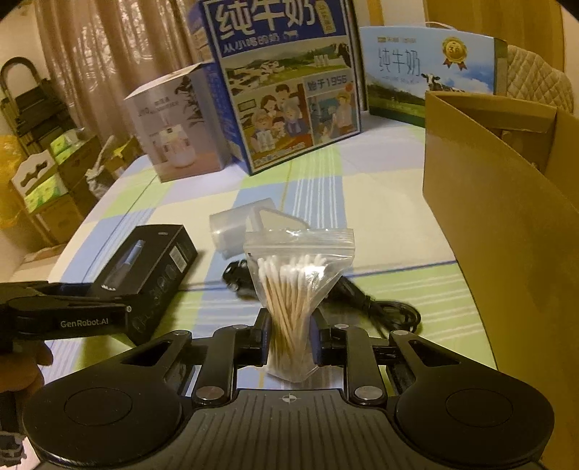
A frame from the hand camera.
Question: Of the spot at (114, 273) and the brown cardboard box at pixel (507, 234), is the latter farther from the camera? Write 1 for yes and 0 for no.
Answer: 0

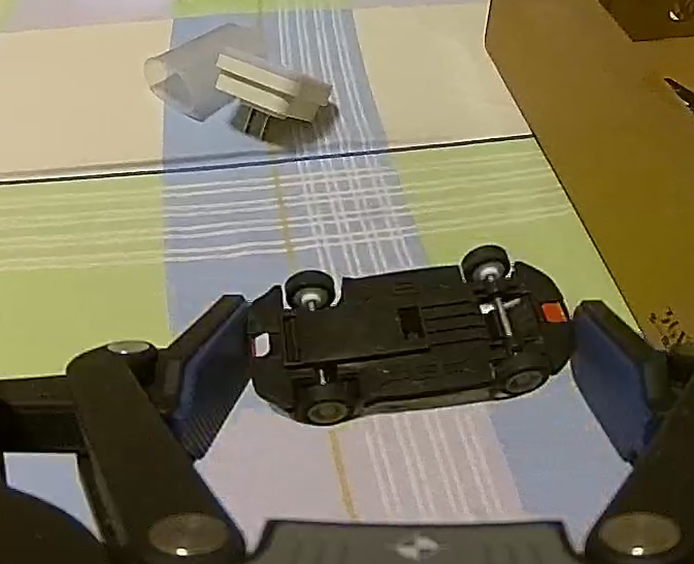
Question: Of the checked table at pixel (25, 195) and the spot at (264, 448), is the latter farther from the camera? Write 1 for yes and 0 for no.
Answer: 0

